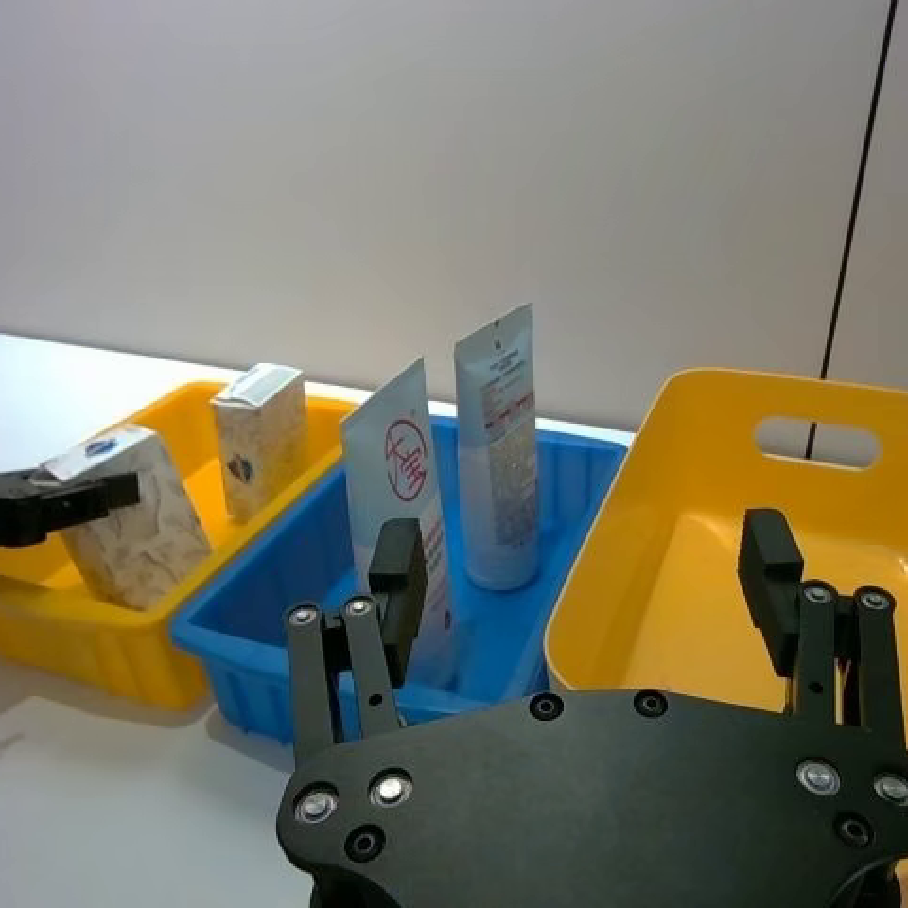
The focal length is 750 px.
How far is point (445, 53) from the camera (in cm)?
51.7
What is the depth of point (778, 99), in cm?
45.9
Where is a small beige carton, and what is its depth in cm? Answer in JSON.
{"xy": [261, 405], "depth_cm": 47.0}
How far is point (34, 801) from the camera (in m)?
0.346
